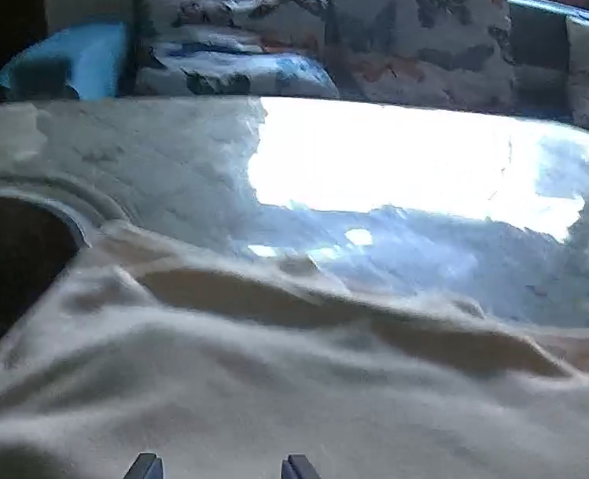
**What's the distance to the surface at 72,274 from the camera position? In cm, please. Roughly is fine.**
26cm

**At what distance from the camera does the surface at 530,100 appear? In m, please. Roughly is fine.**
1.96m

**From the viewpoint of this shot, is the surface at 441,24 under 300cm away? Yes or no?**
yes

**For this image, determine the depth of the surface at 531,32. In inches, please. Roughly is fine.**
76in

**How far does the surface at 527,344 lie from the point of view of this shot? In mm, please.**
227mm

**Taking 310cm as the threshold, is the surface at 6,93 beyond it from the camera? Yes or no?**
no

